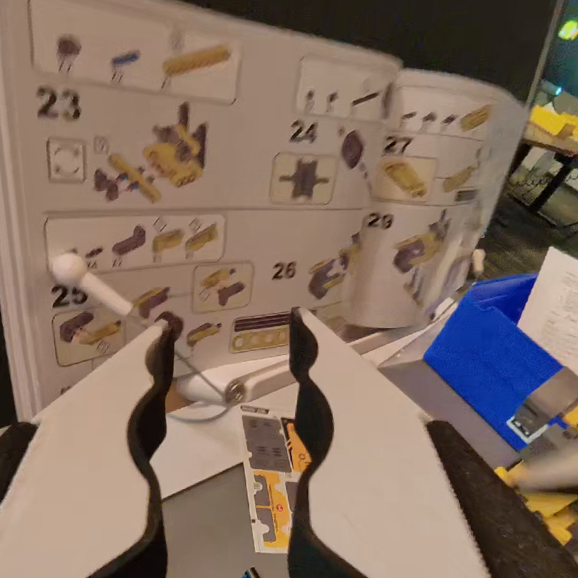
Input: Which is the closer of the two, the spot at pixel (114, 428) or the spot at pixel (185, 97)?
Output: the spot at pixel (114, 428)
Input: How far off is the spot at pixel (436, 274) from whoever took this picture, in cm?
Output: 31.3 cm
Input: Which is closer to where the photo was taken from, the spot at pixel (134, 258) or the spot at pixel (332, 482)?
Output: the spot at pixel (332, 482)
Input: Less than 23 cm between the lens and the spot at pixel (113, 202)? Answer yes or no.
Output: yes
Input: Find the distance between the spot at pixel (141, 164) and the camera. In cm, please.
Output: 16.0 cm
